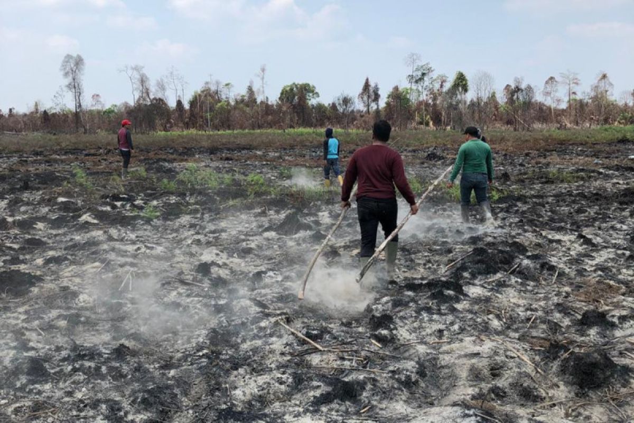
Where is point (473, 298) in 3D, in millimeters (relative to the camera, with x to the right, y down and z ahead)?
(1578, 879, 5066)

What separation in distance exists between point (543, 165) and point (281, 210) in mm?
9289

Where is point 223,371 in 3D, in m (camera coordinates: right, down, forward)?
(-0.70, 1.20, 3.76)

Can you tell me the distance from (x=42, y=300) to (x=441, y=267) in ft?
14.5

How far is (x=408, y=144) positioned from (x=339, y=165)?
9142mm

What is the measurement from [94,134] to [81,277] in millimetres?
32837

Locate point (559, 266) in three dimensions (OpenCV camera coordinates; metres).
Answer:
(2.84, 0.65, 5.87)

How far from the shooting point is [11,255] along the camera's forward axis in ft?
21.4

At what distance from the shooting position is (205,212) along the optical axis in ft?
30.3

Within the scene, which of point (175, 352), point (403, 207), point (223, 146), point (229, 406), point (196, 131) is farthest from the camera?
point (196, 131)

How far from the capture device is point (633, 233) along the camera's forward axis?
23.1 ft

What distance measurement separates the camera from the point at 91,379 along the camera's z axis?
362cm

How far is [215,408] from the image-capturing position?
3275 mm

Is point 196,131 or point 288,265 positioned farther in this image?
point 196,131

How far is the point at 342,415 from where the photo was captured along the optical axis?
3.20 m

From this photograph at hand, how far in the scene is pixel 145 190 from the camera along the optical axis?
11.2m

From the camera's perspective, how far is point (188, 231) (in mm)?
8023

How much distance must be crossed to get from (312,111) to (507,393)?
36.4 m

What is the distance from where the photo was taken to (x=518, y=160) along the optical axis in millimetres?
16625

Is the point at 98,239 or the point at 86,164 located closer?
the point at 98,239

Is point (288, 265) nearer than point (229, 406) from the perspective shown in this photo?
No

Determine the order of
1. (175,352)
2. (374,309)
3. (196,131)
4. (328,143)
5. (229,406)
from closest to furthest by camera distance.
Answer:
(229,406) → (175,352) → (374,309) → (328,143) → (196,131)

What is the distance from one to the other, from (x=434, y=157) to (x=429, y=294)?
43.1 feet
